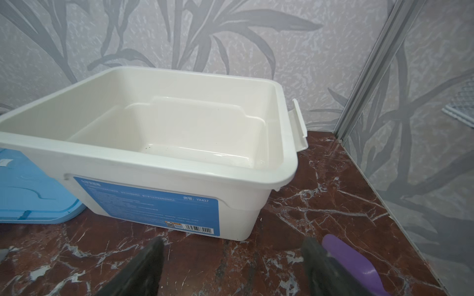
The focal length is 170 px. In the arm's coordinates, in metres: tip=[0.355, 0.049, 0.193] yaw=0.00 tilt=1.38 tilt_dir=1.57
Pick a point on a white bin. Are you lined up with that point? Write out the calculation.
White bin: at (153, 164)
Where the gripper would land if lowered straight down: below the image
Gap right in the image ≈ -0.064 m
Gap up in the image ≈ 0.064 m
Image right, in the arm's axes = (cos(yaw), sin(yaw)) = (cos(0.00), sin(0.00)) = (1.000, 0.000)
Image up, in the arm's axes = (-sin(yaw), cos(yaw)) = (0.000, 1.000)
Move = gap right × image right + gap up × image up = -0.064 × (1.000, 0.000) + 0.064 × (0.000, 1.000) = (-0.064, 0.064) m
Goal = tip + move = (0.355, 0.049) + (-0.064, 0.064) = (0.291, 0.113) m
Length of the move = √((-0.064)² + 0.064²) = 0.091 m
Lined up (within 0.02 m)? 0.091 ≥ 0.02, so no
